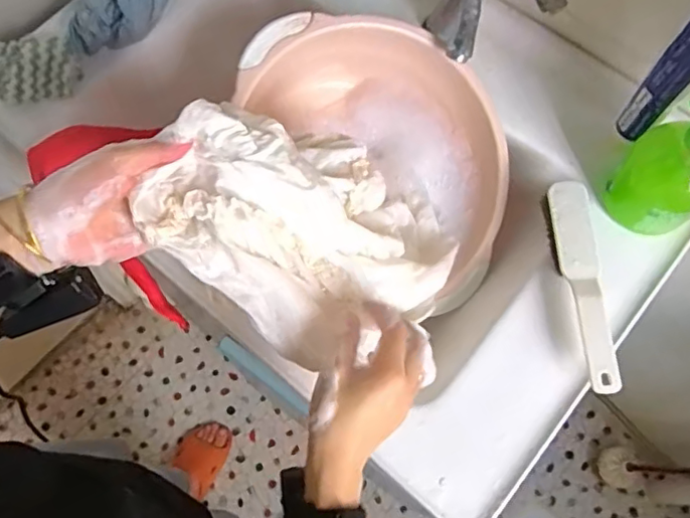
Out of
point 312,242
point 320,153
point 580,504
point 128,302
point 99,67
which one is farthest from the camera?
point 128,302

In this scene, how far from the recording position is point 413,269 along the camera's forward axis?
1.839 feet

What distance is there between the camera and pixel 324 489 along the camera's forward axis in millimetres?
383

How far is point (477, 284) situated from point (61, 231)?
0.425 metres

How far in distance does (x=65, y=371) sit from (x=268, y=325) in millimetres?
1075

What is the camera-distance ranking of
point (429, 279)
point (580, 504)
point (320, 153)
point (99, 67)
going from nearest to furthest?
1. point (320, 153)
2. point (429, 279)
3. point (99, 67)
4. point (580, 504)

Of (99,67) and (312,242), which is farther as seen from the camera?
(99,67)

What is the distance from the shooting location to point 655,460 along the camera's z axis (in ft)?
3.987

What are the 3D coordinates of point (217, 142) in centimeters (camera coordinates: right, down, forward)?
(-8.8, -8.1, 40.4)

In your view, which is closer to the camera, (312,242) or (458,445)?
(312,242)

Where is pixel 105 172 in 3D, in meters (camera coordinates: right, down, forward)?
(-0.154, -0.055, 0.372)

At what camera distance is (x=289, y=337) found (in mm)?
447

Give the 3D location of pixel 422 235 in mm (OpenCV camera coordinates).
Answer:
(85, -25, 633)

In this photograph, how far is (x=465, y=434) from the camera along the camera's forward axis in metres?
0.523

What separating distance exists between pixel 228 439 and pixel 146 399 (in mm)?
215

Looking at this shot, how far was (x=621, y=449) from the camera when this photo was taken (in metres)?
1.245

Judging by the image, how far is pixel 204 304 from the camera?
1365 millimetres

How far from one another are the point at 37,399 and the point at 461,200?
43.58 inches

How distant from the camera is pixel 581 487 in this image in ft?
4.083

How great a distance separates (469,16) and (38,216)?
1.401 feet

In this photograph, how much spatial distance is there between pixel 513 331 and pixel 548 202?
134 mm

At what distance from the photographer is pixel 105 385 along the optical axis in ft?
4.313

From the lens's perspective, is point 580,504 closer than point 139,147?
No
